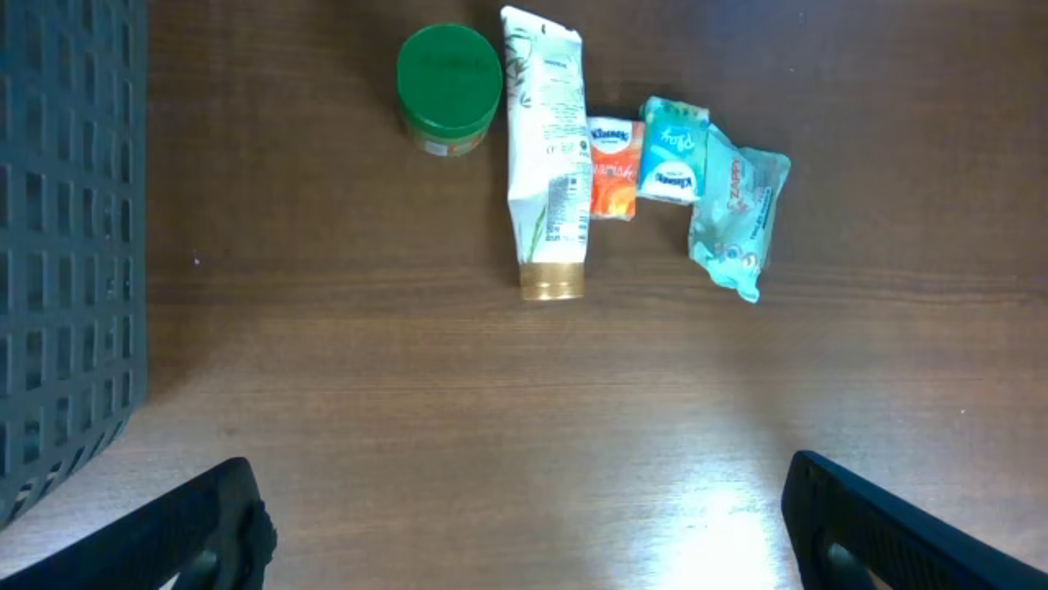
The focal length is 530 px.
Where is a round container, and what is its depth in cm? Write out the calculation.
Pixel: (449, 68)
Edges: (398, 90), (501, 90)
Size in pixels = 501 - 398 = 103 px
True size: about 6.3 cm
Distance from the camera = focal length * true size / size in pixels = 530 * 6.3 / 103 = 32.4 cm
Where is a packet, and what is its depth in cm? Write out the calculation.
Pixel: (732, 215)
Edges: (717, 284), (749, 150)
Size in pixels = sqrt((749 - 717)^2 + (284 - 150)^2) = 138 px
True size: about 11.1 cm
Distance from the camera = focal length * true size / size in pixels = 530 * 11.1 / 138 = 42.6 cm
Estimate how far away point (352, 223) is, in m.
0.403
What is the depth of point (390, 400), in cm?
41.1
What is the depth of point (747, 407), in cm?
46.0
